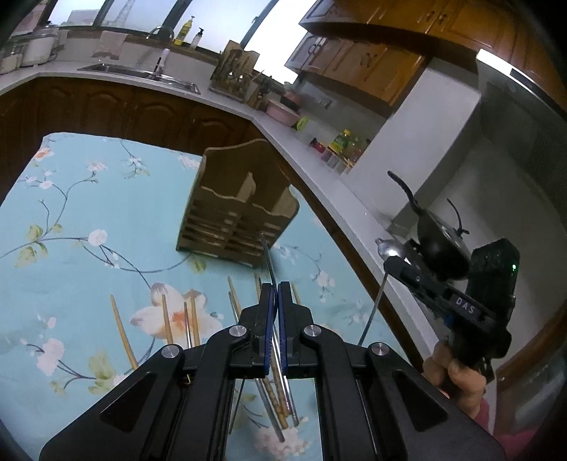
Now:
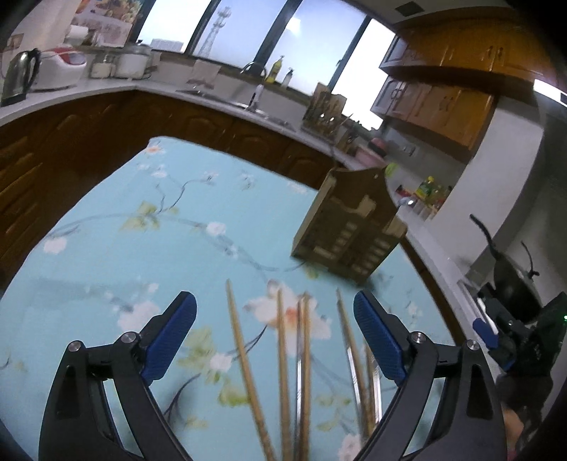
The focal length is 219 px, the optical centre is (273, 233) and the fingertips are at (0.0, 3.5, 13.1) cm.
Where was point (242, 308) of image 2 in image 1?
[129, 323]
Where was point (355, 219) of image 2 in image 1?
[233, 205]
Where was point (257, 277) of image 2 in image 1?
[140, 284]
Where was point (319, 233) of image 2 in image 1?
[197, 224]
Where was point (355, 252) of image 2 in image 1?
[241, 238]
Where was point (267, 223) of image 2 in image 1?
[150, 215]
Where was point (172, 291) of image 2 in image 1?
[67, 322]
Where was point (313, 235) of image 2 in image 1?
[192, 227]
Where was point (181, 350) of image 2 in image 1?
[89, 378]
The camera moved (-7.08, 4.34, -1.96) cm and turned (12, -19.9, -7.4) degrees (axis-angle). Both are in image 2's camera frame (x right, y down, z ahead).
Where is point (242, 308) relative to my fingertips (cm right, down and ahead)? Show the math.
Match in image 1: (129, 323)
Lens distortion: too large to triangulate
Depth ≈ 23.3 cm
Right of the camera ≈ -3.4 cm
Down from the camera ≈ 8.4 cm
Offset = (right, down, depth) − fingertips = (-3.4, 8.4, 23.3) − (0.0, 3.5, 13.1) = (-3.4, 4.9, 10.2) cm
Would the fingertips close on that exact spot? no
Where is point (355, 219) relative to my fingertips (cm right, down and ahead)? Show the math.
Match in image 1: (233, 205)
Lens distortion: too large to triangulate
Depth ≈ 29.9 cm
Right of the camera ≈ 11.8 cm
Down from the camera ≈ -2.0 cm
Offset = (right, down, depth) − fingertips = (11.8, -2.0, 29.9) − (0.0, 3.5, 13.1) = (11.8, -5.5, 16.8) cm
Would the fingertips close on that exact spot? no
